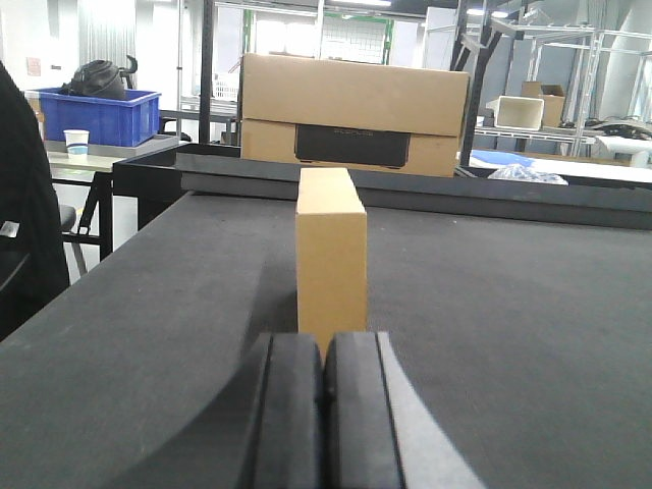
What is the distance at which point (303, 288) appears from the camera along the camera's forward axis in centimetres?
36.7

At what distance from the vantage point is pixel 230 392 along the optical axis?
0.09 metres

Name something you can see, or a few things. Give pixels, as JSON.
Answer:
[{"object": "white bin", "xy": [520, 113]}]

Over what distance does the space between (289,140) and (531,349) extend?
0.67 m

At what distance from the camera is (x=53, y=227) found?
106.6 centimetres

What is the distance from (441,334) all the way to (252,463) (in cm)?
48.1

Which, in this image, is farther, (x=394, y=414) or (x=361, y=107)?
(x=361, y=107)

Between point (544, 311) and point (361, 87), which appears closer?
point (544, 311)

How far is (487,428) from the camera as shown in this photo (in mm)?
382

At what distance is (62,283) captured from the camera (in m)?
1.11

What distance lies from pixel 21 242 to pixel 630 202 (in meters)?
1.23

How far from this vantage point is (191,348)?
45.6 cm

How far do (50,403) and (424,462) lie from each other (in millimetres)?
365

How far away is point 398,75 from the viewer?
1014 millimetres

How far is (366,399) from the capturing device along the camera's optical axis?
0.09 m

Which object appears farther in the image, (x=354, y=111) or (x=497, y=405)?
(x=354, y=111)

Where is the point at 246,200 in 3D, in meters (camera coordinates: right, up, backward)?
(-0.139, 0.048, -1.056)

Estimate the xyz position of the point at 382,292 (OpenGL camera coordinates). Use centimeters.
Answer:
(8.7, -8.7, -62.5)
